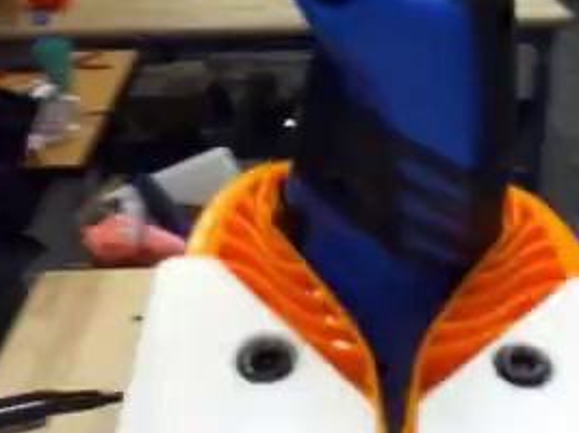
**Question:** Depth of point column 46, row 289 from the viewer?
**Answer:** It's roughly 104.8 centimeters from the lens.

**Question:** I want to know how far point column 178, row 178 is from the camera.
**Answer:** Approximately 127.0 centimeters.

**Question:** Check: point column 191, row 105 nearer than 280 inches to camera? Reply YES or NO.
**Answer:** YES

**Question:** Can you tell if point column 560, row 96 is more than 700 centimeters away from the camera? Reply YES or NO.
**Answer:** NO

